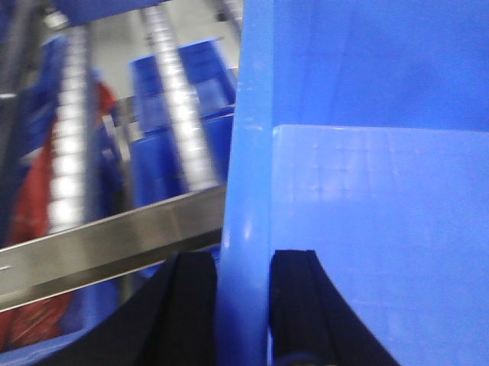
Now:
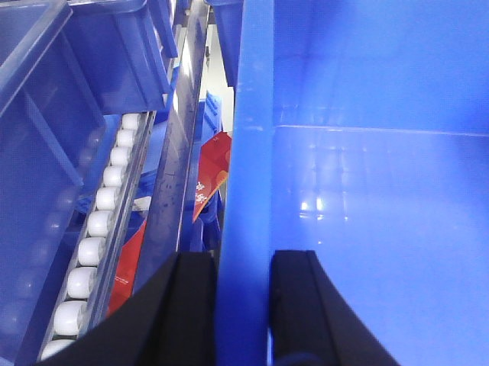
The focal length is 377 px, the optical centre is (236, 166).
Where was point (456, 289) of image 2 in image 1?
[440, 225]
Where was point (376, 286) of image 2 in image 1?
[367, 222]
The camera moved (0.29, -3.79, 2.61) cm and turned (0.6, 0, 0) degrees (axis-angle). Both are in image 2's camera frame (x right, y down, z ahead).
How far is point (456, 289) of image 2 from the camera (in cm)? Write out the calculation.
Same point in image 1: (440, 225)
Lens distortion: small
Without the rotation = (440, 225) rotated by (-0.6, 0, 0) degrees = (440, 229)
Disparity in y = 229 - 289 = -60 px
Pixels from centre = 229 - 166 = 63 px
Depth = (focal length × move down - pixels from centre × move ahead) / disparity = (377 × (-3.79) - 63 × 2.61) / (-60) = (-1428.83 - 164.43) / (-60) = -1593.26 / (-60) = 26.6 cm
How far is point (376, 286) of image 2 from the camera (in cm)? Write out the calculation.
Same point in image 1: (367, 222)
Lens distortion: small
Without the rotation = (367, 222) rotated by (-0.6, 0, 0) degrees = (367, 226)
Disparity in y = 226 - 286 = -60 px
Pixels from centre = 226 - 166 = 60 px
Depth = (focal length × move down - pixels from centre × move ahead) / disparity = (377 × (-3.79) - 60 × 2.61) / (-60) = (-1428.83 - 156.6) / (-60) = -1585.43 / (-60) = 26.4 cm
